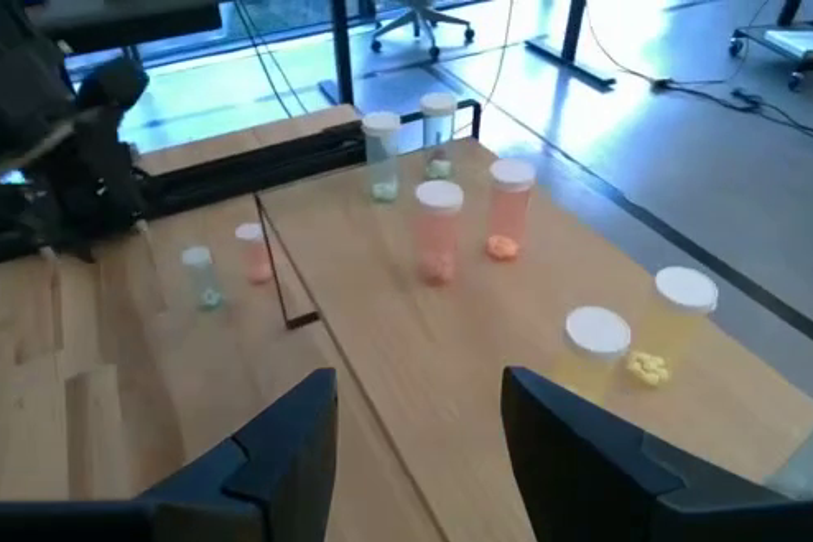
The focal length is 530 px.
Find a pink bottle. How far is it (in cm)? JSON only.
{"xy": [511, 172], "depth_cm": 31.6}
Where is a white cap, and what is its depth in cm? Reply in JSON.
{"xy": [594, 328], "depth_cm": 22.2}
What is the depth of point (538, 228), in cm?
37.6
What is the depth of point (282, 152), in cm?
74.1
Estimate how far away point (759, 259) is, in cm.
187.2
